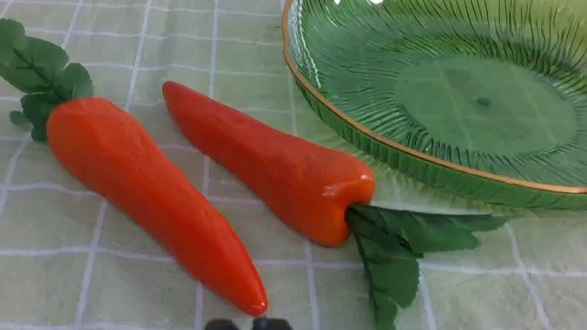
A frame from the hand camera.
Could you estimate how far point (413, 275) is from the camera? About 0.26 metres
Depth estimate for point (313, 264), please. About 0.29 metres
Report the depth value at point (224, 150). About 0.32 metres
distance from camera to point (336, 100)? About 0.39 metres
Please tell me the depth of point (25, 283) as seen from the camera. About 0.26 metres
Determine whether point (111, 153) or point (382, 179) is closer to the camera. Point (111, 153)
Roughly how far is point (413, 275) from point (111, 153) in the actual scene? About 0.14 metres
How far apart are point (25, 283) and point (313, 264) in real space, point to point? About 0.12 metres
